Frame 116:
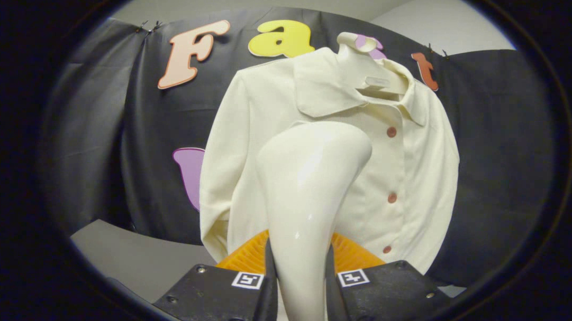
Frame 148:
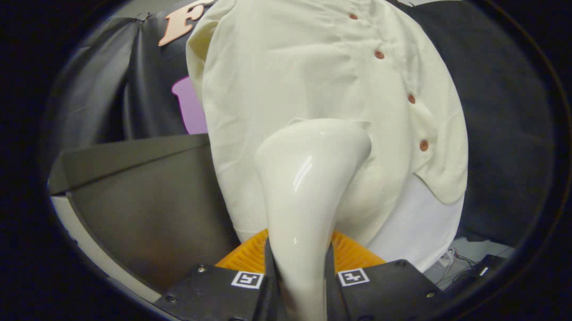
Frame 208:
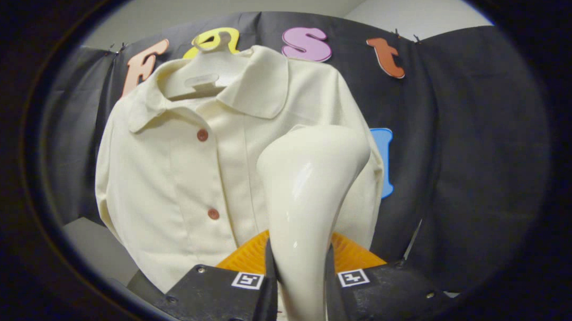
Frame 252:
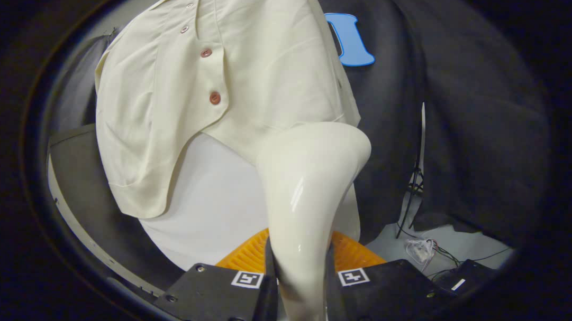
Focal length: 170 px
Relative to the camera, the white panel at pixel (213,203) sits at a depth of 7.9 inches.
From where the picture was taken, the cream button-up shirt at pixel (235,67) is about 6.7 inches away.
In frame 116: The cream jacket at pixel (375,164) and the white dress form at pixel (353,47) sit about 8.5 inches from each other.
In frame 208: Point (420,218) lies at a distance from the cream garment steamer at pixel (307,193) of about 33.8 inches.
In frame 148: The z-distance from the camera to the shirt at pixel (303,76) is 6.6 inches.
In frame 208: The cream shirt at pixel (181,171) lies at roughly 6.7 inches from the camera.
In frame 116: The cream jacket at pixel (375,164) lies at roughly 7.4 inches from the camera.
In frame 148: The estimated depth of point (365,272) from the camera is 2.3 inches.
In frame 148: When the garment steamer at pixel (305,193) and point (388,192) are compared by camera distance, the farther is point (388,192).
